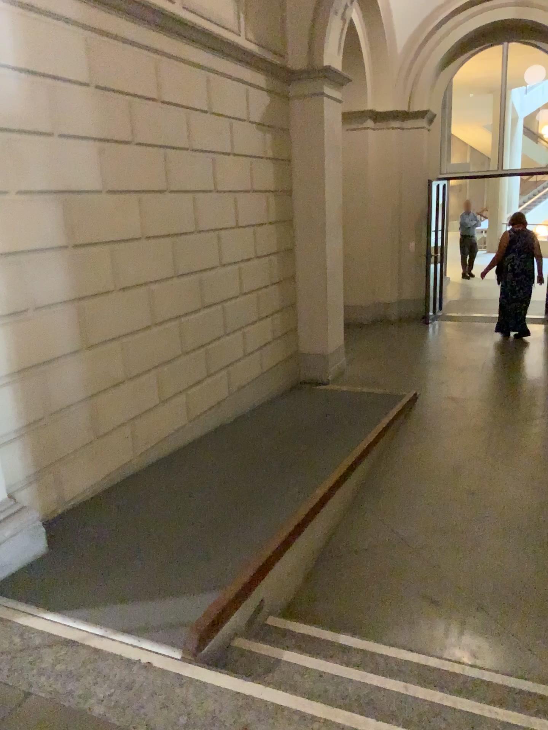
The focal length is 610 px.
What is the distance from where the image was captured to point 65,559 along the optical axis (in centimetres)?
281

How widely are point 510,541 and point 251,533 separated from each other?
1511 mm

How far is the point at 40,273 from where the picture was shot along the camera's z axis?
305cm

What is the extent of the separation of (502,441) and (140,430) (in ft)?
9.13

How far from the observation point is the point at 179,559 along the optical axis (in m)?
2.80

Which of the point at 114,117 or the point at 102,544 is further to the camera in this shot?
the point at 114,117

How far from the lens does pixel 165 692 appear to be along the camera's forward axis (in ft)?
6.51

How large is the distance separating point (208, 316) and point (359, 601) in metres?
2.46

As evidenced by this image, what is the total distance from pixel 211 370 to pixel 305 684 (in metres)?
2.92

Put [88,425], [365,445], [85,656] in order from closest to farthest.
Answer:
[85,656] < [88,425] < [365,445]

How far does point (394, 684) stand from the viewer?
84.8 inches

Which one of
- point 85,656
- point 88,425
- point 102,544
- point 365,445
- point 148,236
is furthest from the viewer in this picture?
point 365,445

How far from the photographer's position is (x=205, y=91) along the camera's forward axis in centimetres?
445

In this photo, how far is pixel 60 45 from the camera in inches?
122

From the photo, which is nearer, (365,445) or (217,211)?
(365,445)

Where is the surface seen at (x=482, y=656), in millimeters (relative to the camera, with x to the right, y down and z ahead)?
(867, 1227, 2545)

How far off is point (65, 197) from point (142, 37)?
1282 millimetres

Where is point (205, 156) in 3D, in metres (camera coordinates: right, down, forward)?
(-0.52, -1.53, 4.50)

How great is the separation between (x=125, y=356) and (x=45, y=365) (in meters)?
0.68

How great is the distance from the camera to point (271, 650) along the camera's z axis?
2326mm

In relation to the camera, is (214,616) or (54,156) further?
(54,156)

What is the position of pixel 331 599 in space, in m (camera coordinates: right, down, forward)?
(0.28, 1.17, 3.01)

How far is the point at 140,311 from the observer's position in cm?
387
